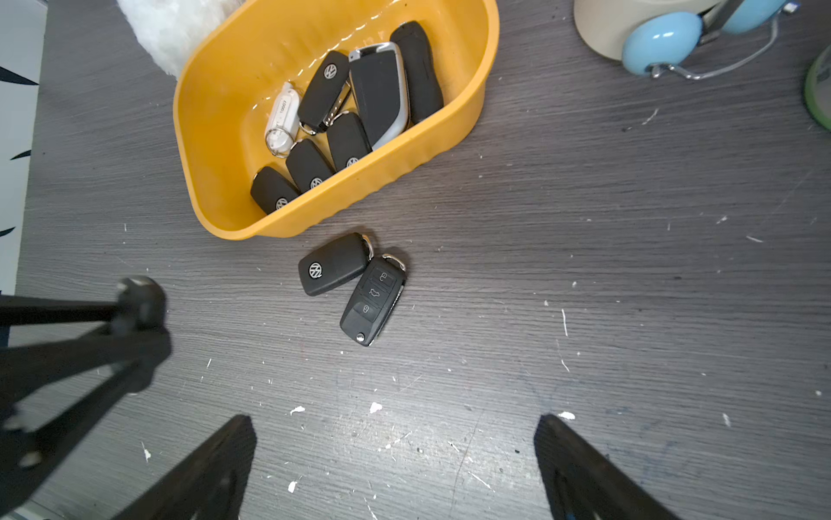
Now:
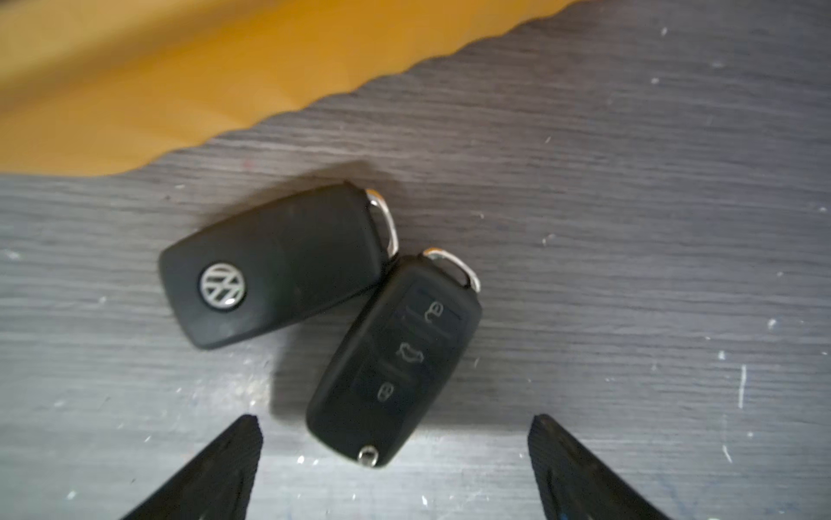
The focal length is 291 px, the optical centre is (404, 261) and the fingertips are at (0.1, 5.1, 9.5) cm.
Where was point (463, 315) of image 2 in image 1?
[395, 278]
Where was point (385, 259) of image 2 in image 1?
[367, 259]
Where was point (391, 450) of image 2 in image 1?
[370, 335]
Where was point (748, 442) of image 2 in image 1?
[578, 358]
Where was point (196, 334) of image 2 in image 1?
[307, 289]
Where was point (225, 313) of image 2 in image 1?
[316, 280]
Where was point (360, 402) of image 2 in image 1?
[356, 314]
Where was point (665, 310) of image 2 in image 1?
[506, 278]
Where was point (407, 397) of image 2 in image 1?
[373, 311]
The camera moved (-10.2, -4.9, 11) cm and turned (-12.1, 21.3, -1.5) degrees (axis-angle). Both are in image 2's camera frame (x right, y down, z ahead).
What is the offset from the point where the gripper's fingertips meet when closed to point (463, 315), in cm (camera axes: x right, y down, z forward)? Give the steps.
Match in image 1: (395, 278)
Lens distortion: small
With the camera's turn undone = (395, 278) rotated by (12.1, -21.3, 1.5) degrees = (279, 212)
Disparity in x = 279 - 463 = -184 px
Pixels from centre = 279 - 404 = -125 px
Depth = (focal length * move right - pixels from centre * move ahead) / disparity = (291 * (-10.2) - (-125) * 11) / (-184) = (-2968.2 - (-1375)) / (-184) = -1593.2 / (-184) = 8.7 cm
Right of the camera = (x - centre x) * depth / focal length = (463 - 404) * 8.7 / 291 = 1.8 cm
Down from the camera = (y - centre y) * depth / focal length = (315 - 261) * 8.7 / 291 = 1.6 cm
Offset = (right, down, depth) - fingertips = (1.8, 1.6, 8.7) - (0.1, 5.1, 9.5) = (1.7, -3.5, -0.8) cm
Between the fingers? no
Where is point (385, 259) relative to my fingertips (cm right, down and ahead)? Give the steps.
Match in image 1: (367, 259)
Lens distortion: small
With the camera's turn undone = (367, 259) rotated by (12.1, -21.3, 1.5) degrees = (243, 189)
Disparity in x = 243 - 385 = -142 px
Pixels from centre = 243 - 404 = -161 px
Depth = (focal length * move right - pixels from centre * move ahead) / disparity = (291 * (-10.2) - (-161) * 11) / (-142) = (-2968.2 - (-1771)) / (-142) = -1197.2 / (-142) = 8.4 cm
Right of the camera = (x - centre x) * depth / focal length = (385 - 404) * 8.4 / 291 = -0.5 cm
Down from the camera = (y - centre y) * depth / focal length = (259 - 261) * 8.4 / 291 = -0.1 cm
Offset = (right, down, depth) - fingertips = (-0.5, -0.1, 8.4) - (0.1, 5.1, 9.5) = (-0.6, -5.2, -1.1) cm
Between the fingers? no
